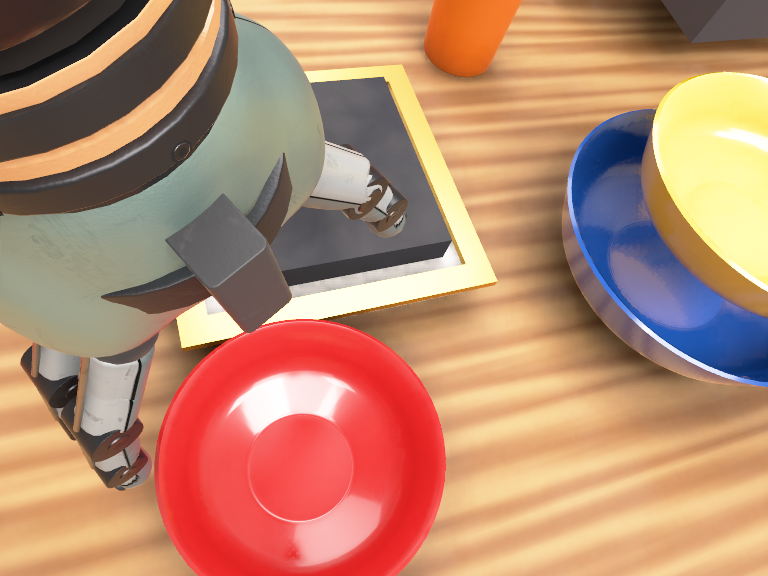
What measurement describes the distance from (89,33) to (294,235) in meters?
0.237

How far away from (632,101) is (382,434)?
36.9cm

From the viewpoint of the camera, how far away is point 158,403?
29.9 centimetres

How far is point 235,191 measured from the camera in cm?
11.5

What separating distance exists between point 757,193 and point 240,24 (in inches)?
14.17

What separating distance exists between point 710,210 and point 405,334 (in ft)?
0.656

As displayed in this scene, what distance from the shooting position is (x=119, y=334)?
12.7 centimetres

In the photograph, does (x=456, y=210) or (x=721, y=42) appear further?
(x=721, y=42)

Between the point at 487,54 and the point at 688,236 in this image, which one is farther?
the point at 487,54

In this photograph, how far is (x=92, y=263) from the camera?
0.349 ft

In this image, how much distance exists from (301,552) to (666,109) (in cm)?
30.4

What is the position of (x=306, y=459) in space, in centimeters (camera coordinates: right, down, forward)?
(-4.0, 8.8, 29.3)

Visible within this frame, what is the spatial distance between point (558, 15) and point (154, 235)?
523 mm

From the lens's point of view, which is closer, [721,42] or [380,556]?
[380,556]

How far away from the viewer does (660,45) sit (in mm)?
533

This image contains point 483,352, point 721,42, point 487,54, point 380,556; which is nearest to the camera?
point 380,556

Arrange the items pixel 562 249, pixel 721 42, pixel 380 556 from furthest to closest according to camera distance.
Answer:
pixel 721 42 → pixel 562 249 → pixel 380 556

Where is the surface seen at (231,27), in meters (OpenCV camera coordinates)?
(-0.025, -0.043, 0.095)

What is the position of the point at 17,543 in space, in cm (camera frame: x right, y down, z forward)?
(-16.6, 11.6, 25.9)

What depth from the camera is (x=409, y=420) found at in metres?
0.291

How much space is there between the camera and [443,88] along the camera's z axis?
1.476 ft

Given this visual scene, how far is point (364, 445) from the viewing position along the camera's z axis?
299 millimetres

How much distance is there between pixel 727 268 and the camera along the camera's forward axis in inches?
10.76
